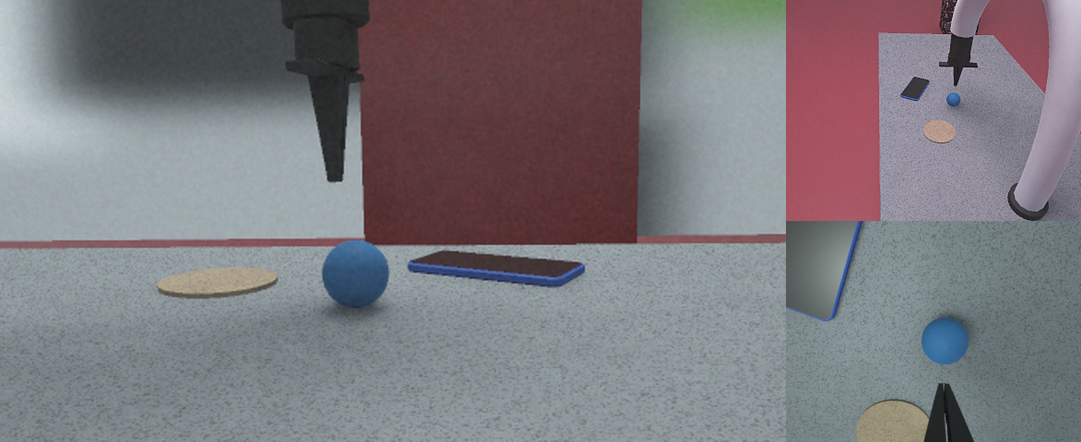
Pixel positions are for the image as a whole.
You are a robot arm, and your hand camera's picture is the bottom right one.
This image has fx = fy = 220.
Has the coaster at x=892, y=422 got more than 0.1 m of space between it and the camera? yes
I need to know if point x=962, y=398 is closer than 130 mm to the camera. no
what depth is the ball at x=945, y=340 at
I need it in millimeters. 195 mm
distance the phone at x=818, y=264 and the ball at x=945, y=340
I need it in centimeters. 14.3 cm
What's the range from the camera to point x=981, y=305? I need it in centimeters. 23.3 cm
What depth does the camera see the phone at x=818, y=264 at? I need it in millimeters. 209 mm
